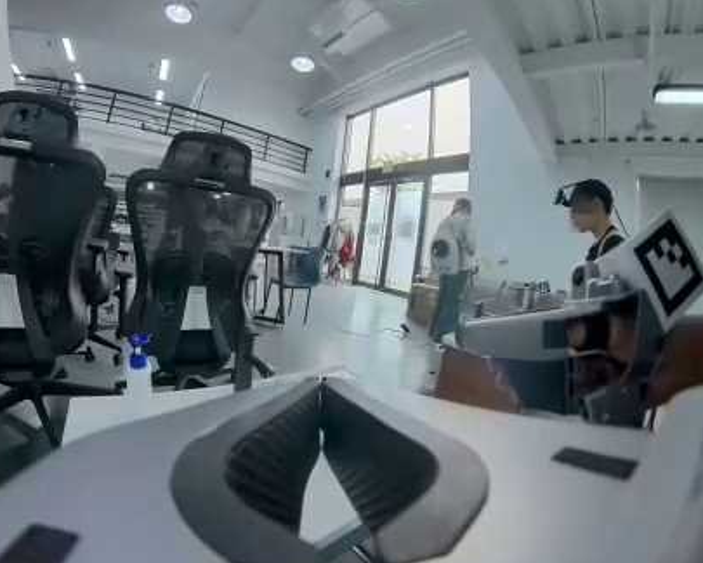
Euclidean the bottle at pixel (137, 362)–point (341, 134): 648 centimetres
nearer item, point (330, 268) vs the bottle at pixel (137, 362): The bottle at pixel (137, 362)
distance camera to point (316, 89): 552 centimetres
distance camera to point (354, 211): 573 centimetres
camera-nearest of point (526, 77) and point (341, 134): Point (526, 77)
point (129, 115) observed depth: 347 centimetres
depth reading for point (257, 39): 395 centimetres
